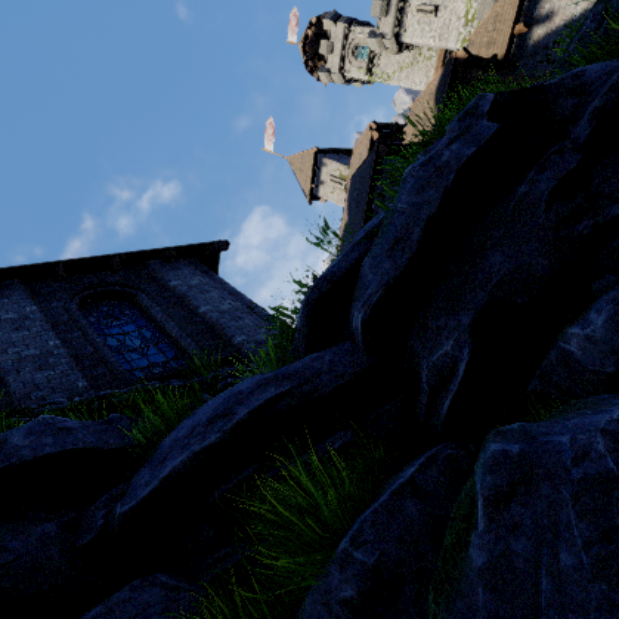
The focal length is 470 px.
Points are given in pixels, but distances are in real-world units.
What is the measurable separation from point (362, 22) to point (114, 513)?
59522 millimetres

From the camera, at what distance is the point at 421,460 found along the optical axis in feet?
12.9

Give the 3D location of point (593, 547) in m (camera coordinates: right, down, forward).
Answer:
(1.18, 0.99, 1.86)

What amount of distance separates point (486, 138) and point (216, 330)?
739 centimetres

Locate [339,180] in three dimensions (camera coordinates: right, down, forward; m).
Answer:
(2.25, -9.31, 34.25)

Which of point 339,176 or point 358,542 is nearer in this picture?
point 358,542

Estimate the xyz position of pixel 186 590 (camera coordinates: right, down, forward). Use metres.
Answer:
(-1.09, 2.53, 4.33)

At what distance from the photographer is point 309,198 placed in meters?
36.7

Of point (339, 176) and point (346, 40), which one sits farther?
point (346, 40)

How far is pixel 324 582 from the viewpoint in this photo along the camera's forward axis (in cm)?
341

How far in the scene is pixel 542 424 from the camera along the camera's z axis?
95.3 inches

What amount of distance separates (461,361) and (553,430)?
2.00m

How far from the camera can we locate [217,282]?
12.7 metres

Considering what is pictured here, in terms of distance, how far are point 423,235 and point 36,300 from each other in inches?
372

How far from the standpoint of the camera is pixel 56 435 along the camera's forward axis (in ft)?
17.0

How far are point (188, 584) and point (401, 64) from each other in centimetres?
5210

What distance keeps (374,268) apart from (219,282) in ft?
27.5

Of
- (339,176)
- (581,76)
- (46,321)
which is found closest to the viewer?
(581,76)

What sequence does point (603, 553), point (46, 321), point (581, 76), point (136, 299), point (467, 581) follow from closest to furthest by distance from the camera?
point (603, 553), point (467, 581), point (581, 76), point (46, 321), point (136, 299)

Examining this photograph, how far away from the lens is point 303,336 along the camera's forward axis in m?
5.81

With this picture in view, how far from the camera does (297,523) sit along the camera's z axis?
12.0 feet

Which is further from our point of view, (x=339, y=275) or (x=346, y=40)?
(x=346, y=40)

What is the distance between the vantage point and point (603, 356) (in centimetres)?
367
